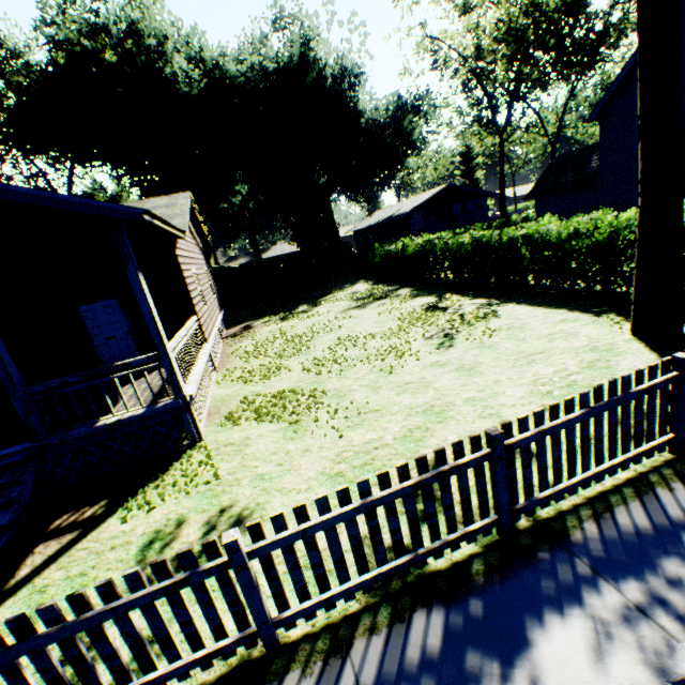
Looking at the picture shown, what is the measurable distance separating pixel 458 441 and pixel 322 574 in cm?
174

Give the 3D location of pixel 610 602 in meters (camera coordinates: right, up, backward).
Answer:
(2.18, -2.11, -2.78)

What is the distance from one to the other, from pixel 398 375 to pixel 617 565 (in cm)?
545

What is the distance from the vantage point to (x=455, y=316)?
12.0 m

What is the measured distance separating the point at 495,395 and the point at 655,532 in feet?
10.7

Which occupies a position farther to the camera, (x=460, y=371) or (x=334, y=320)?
(x=334, y=320)

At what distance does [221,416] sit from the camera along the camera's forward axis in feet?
26.9

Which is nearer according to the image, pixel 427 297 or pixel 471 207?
pixel 427 297

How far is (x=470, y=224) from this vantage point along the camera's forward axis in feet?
132

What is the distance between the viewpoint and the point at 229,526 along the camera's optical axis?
15.4 feet

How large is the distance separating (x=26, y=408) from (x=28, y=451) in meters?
0.78

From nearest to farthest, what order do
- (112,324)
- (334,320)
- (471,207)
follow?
1. (112,324)
2. (334,320)
3. (471,207)

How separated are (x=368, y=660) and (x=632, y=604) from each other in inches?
84.7

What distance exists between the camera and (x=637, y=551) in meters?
3.10

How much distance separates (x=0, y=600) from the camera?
4316 millimetres

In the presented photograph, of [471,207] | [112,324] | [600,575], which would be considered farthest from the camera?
[471,207]

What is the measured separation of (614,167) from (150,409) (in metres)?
26.6

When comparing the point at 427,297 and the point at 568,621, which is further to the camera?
the point at 427,297

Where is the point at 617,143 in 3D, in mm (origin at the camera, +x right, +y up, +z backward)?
(15806, 11431, -19719)

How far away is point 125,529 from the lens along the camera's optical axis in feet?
16.7

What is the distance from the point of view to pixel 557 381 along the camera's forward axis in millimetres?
6371

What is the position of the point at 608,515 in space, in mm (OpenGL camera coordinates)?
(2718, -1766, -3500)

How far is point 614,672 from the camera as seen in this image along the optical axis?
2.38 meters
